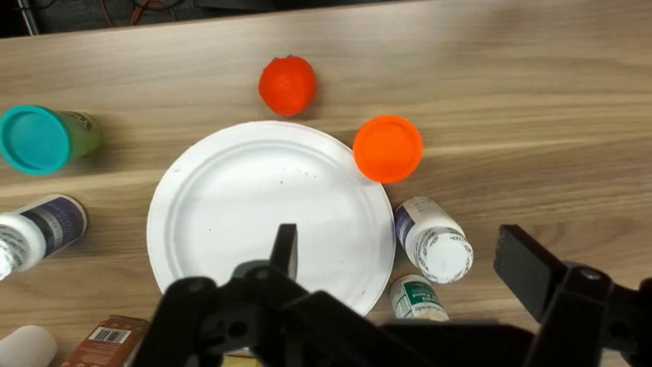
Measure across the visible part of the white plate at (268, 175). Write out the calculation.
Actual size ≈ 20.9 cm
Edge pixels: (152, 198), (393, 226)
Size in pixels = √((393 − 152)² + (226 − 198)²) = 243 px
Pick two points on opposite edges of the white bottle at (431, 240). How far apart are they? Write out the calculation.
Actual size ≈ 4.4 cm
Edge pixels: (410, 260), (453, 220)
Size in pixels = √((453 − 410)² + (260 − 220)²) = 59 px
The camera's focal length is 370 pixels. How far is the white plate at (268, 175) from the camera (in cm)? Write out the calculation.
Depth = focal length × actual size / size in pixels = 370 × 20.9 / 243 = 31.8 cm
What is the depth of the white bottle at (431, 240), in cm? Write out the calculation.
Depth = focal length × actual size / size in pixels = 370 × 4.4 / 59 = 27.6 cm
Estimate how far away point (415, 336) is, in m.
0.090
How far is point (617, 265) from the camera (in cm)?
36.3
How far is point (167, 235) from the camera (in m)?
0.334
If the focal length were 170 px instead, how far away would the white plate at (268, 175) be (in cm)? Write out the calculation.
Depth = focal length × actual size / size in pixels = 170 × 20.9 / 243 = 14.6 cm
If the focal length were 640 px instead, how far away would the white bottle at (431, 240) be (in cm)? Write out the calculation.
Depth = focal length × actual size / size in pixels = 640 × 4.4 / 59 = 47.7 cm
